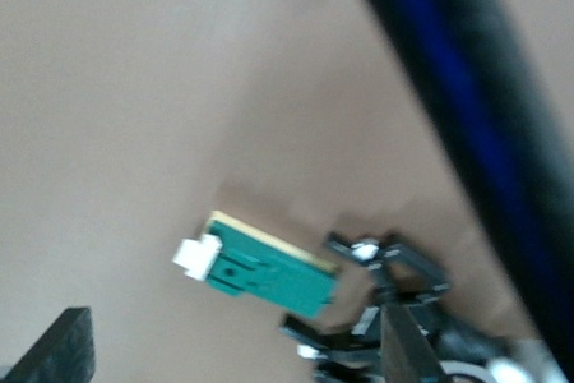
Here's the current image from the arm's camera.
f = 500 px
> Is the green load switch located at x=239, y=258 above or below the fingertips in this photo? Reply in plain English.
In the photo, the green load switch located at x=239, y=258 is above the fingertips.
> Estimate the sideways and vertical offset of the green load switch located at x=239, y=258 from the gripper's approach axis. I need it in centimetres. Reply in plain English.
The in-plane displacement from the gripper axis to the green load switch located at x=239, y=258 amounts to 1.1 centimeters left and 5.8 centimeters down.
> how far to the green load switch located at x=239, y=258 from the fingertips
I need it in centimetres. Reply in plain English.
The distance from the fingertips to the green load switch located at x=239, y=258 is 23.1 centimeters.
